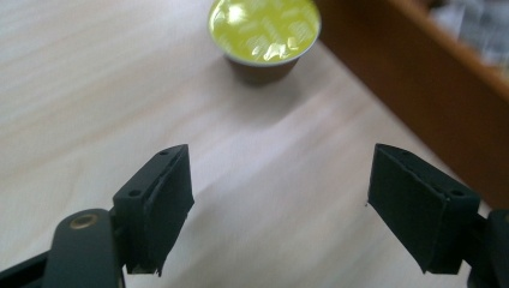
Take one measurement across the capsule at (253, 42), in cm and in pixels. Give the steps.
Actual span ≈ 4.8 cm
Opposite edges: (214, 42), (315, 42)
Span in the image = 315 - 214 = 101 px
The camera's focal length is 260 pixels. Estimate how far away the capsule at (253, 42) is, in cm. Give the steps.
Distance from the camera = focal length · actual span / span in the image = 260 · 4.8 / 101 = 12.4 cm
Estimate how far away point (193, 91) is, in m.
0.151
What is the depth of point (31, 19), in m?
0.160
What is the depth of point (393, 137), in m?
0.149
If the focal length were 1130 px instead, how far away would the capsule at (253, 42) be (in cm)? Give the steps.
Distance from the camera = focal length · actual span / span in the image = 1130 · 4.8 / 101 = 53.7 cm
